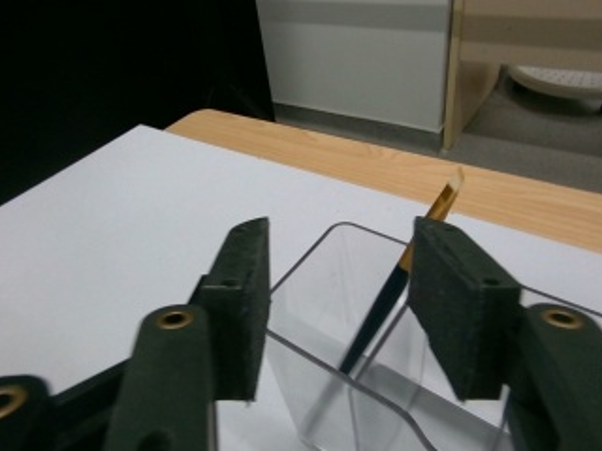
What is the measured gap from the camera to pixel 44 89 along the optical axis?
1103 mm

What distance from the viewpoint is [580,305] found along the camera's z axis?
9.41 inches

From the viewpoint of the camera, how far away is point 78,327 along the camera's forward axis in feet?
0.94

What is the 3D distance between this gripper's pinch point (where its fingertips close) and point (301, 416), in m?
0.10

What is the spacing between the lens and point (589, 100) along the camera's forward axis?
5.128 ft

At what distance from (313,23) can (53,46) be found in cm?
80.0

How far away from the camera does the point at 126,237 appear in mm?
355

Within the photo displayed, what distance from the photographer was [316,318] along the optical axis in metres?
0.17

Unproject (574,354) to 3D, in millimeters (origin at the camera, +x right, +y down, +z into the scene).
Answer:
(41, 19, 60)

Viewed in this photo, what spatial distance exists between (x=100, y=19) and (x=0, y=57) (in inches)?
11.37

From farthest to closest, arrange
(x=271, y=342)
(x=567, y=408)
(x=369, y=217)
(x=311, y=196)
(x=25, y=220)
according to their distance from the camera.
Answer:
(x=25, y=220) → (x=311, y=196) → (x=369, y=217) → (x=271, y=342) → (x=567, y=408)

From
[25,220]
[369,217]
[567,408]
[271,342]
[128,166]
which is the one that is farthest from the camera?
[128,166]

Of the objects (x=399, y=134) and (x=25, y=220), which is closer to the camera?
(x=25, y=220)

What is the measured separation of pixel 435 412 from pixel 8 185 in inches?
49.92

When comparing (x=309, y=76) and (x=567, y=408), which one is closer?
(x=567, y=408)

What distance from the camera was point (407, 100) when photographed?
1.40 m

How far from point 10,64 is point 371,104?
1088mm

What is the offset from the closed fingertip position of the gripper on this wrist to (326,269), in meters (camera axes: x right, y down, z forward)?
(0.000, 0.012, 0.058)

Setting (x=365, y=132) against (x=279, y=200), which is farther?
(x=365, y=132)

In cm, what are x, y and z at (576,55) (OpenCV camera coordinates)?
(74.0, -45.7, 107.9)

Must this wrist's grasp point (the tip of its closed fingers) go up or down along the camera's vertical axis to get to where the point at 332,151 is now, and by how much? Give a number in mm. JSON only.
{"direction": "up", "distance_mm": 88}

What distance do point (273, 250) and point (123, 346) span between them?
12.2cm

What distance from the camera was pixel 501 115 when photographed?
157.3 centimetres

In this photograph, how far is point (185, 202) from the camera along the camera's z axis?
0.38 m

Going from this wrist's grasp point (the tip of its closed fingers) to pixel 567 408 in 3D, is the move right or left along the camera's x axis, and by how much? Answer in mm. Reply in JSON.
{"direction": "right", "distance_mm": 25}

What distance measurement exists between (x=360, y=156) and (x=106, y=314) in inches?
10.98

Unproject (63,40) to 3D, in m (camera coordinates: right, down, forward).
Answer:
(-0.646, -0.503, 1.108)
